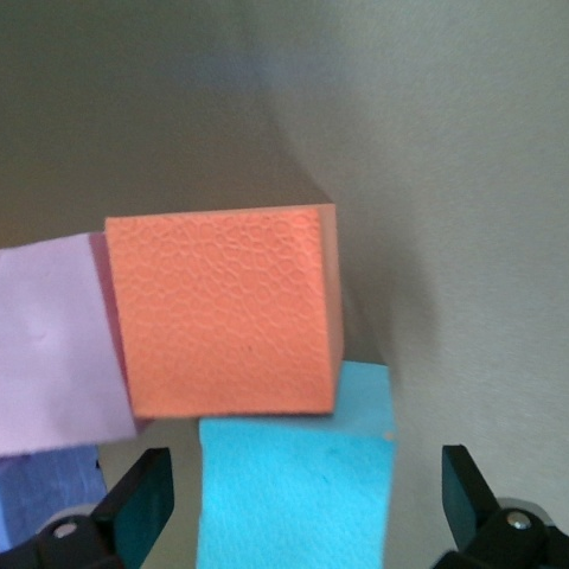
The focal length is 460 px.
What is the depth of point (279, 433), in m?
0.129
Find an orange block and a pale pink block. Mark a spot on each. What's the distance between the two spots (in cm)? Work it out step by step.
Orange block: pixel (223, 311), depth ≈ 12.9 cm
Pale pink block: pixel (27, 344), depth ≈ 13.7 cm
Gap across the image ≈ 6.2 cm
Depth gap = 13.7 - 12.9 = 0.8 cm
Distance = sqrt(gap across the image^2 + depth gap^2) = sqrt(6.2^2 + 0.8^2) = 6.3 cm
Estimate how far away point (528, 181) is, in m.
0.179
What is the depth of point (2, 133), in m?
0.188
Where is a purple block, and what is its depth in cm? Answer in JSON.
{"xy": [27, 491], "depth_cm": 15.7}
